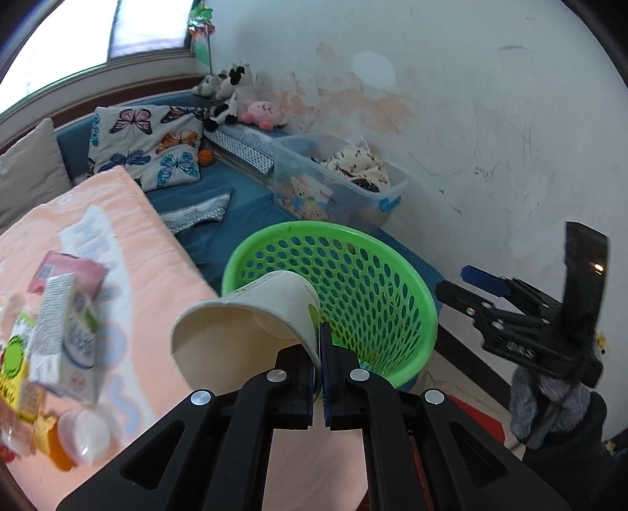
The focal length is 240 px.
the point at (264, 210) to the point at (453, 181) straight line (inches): 27
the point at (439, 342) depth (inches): 39
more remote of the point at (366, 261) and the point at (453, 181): point at (453, 181)
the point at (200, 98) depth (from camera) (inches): 40
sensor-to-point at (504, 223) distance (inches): 25
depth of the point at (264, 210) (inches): 34
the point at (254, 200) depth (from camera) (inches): 35
